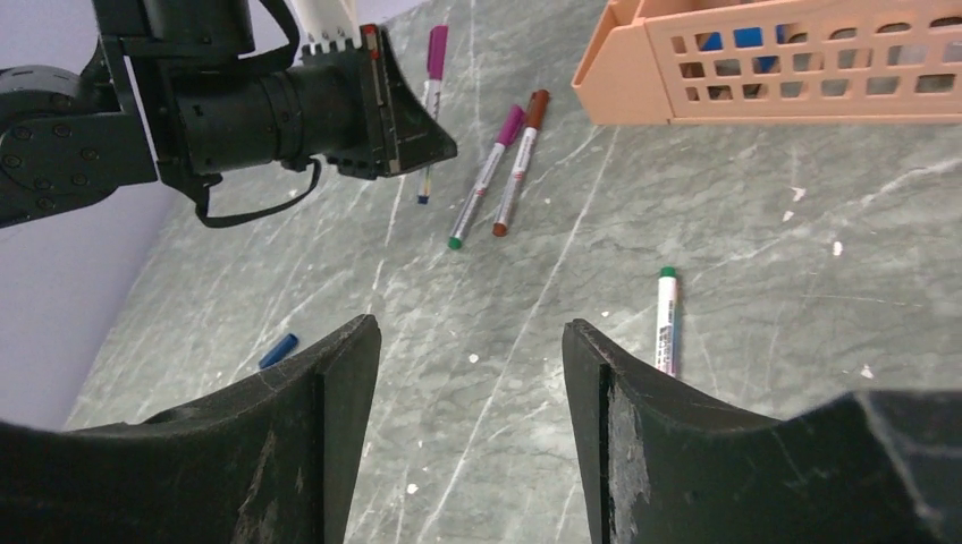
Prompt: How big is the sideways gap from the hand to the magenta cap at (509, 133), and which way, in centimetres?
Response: Looks like 2.2 centimetres to the right.

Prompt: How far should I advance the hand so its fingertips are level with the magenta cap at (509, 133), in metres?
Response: Roughly 0.282 metres.

